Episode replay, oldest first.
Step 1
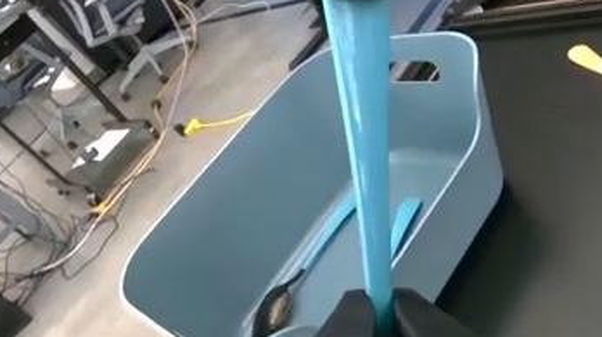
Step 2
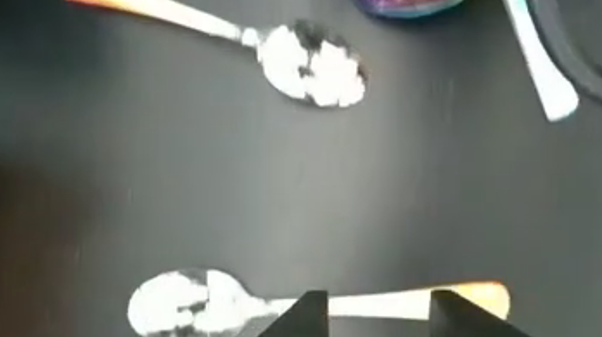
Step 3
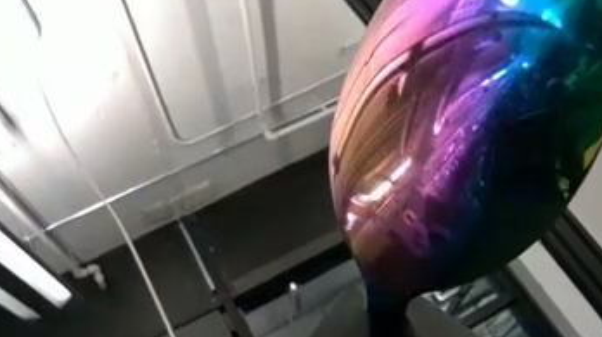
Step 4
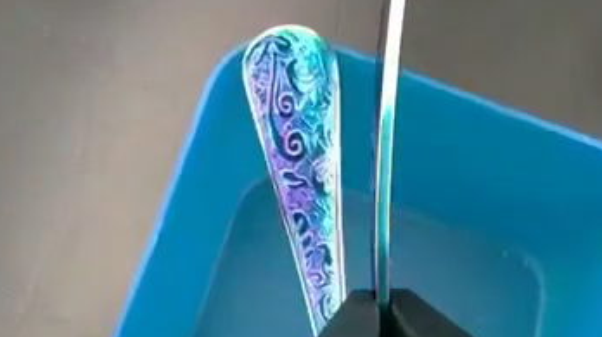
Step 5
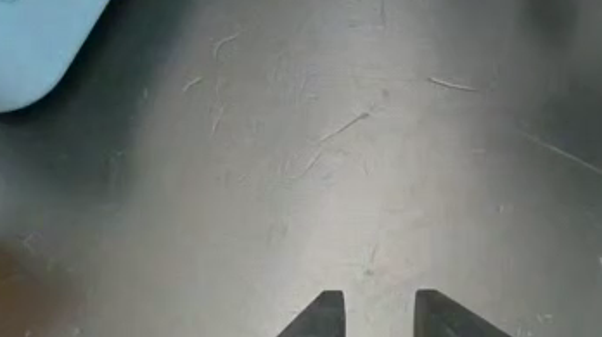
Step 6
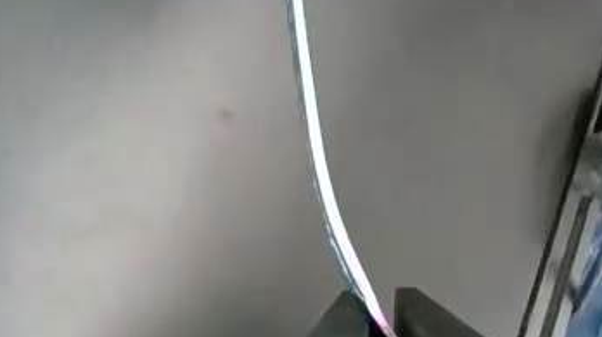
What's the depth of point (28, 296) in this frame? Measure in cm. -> Approximately 22.1 centimetres.
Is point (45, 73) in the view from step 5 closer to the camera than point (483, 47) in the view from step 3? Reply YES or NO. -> NO.
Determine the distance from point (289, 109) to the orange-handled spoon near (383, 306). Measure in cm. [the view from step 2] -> Approximately 10.5 centimetres.
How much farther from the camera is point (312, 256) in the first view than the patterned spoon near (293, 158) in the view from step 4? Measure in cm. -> 35.5 centimetres.
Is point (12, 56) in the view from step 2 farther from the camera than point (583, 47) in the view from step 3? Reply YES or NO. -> YES.
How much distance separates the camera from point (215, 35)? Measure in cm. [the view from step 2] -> Approximately 28.9 centimetres.
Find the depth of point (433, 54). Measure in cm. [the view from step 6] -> Approximately 28.5 centimetres.
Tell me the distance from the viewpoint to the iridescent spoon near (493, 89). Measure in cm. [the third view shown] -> Approximately 7.8 centimetres.
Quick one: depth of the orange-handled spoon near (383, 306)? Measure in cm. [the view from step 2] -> Approximately 25.6 centimetres.
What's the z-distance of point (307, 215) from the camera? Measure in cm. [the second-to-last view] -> Approximately 32.3 centimetres.
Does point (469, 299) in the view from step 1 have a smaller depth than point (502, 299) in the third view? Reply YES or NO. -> YES.
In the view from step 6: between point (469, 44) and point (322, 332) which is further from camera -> Point (469, 44).
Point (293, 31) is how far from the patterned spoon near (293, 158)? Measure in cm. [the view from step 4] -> Approximately 2.6 centimetres.
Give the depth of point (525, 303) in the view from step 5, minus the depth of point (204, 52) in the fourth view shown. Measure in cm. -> 8.1 centimetres.
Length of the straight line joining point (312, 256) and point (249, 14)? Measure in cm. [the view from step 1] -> Approximately 408.1 centimetres.
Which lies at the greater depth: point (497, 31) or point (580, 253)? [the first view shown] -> Point (497, 31).
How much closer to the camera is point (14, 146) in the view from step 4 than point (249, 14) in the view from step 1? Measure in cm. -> 416.8 centimetres.
